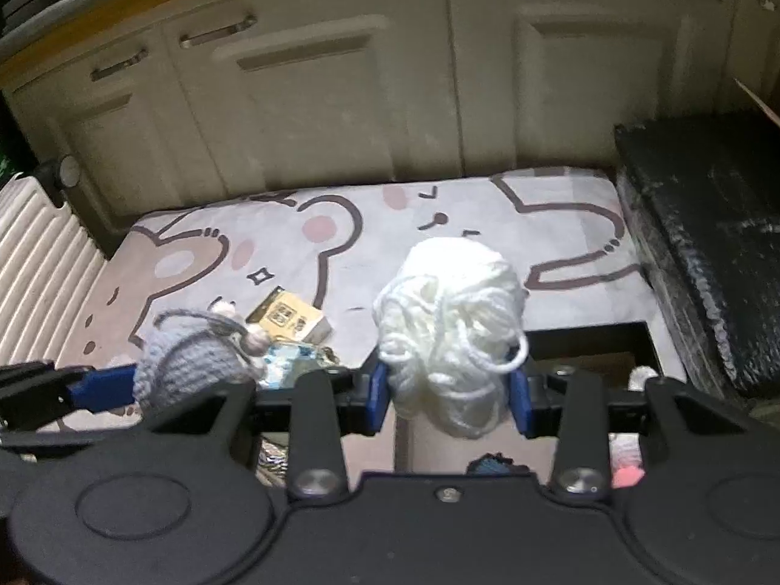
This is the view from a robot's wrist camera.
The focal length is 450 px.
Which is at less depth: the black case or the white yarn ball? Format: JSON
=> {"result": "white yarn ball"}
Length of the white yarn ball (longest side)? Answer in millimetres. Format: JSON
=> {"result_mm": 61}
From the camera, how far is the toy? Answer in millimetres. Format: JSON
=> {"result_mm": 154}
gripper aperture needed for the white yarn ball? Answer in millimetres. Format: JSON
=> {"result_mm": 41}
